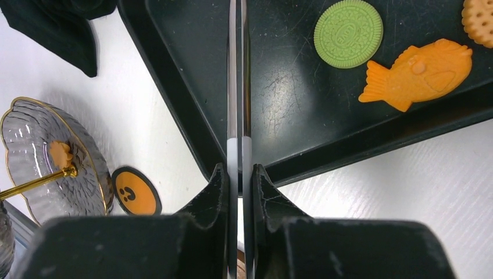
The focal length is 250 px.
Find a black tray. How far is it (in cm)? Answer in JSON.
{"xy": [319, 131], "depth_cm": 20.7}
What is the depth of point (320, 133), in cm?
20.7
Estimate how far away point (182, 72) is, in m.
0.251
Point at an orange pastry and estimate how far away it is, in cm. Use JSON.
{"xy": [473, 23], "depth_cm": 14.1}
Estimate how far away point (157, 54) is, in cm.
24.4
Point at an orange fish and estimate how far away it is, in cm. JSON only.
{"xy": [430, 69], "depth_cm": 15.1}
